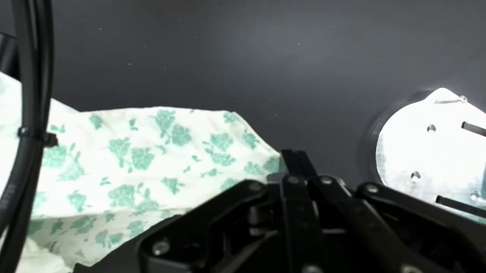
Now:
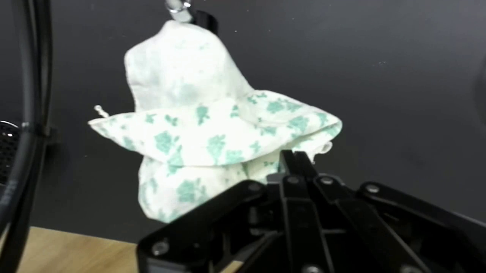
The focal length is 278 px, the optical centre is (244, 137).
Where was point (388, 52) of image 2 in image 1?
[280, 107]
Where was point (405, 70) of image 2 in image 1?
[295, 126]
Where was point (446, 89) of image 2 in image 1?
[332, 148]
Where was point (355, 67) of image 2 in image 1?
[247, 117]
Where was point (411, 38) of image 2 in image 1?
[301, 97]
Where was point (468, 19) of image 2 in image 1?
[352, 87]
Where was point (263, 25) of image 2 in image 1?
[157, 63]
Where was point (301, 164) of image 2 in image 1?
on the gripper
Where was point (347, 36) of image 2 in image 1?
[241, 86]
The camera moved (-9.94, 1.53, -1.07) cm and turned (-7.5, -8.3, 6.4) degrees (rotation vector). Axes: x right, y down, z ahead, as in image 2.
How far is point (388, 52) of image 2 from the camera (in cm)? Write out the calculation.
In image 1: (280, 107)
Lens distortion: small
With the camera's turn undone = (280, 107) rotated by (7.5, 8.3, -6.4) degrees = (318, 62)
Parallax in x = 318 − 388 = -70 px
Pixels from centre = 318 − 244 = 74 px
Depth = (focal length × move right − pixels from centre × move ahead) ÷ parallax = (278 × (-9.94) − 74 × (-1.07)) ÷ (-70) = (-2763.32 − (-79.18)) ÷ (-70) = -2684.14 ÷ (-70) = 38.3 cm
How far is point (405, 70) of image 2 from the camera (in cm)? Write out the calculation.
In image 1: (295, 126)
Lens distortion: small
With the camera's turn undone = (295, 126) rotated by (7.5, 8.3, -6.4) degrees = (335, 80)
Parallax in x = 335 − 405 = -70 px
Pixels from centre = 335 − 244 = 91 px
Depth = (focal length × move right − pixels from centre × move ahead) ÷ parallax = (278 × (-9.94) − 91 × (-1.07)) ÷ (-70) = (-2763.32 − (-97.37)) ÷ (-70) = -2665.95 ÷ (-70) = 38.1 cm
